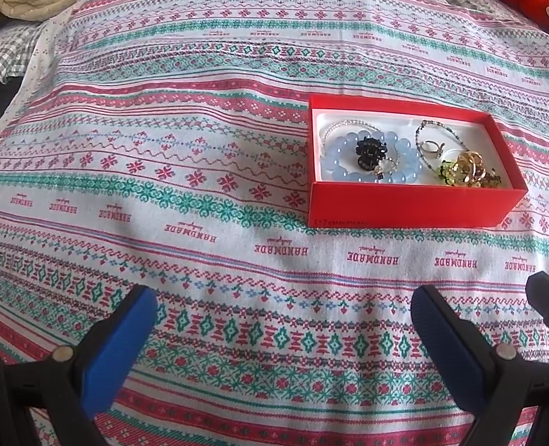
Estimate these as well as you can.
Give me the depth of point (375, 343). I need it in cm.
~18.1 centimetres

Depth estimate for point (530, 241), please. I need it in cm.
~20.5 centimetres

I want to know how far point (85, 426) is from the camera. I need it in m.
~0.042 metres

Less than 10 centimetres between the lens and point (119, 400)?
nope

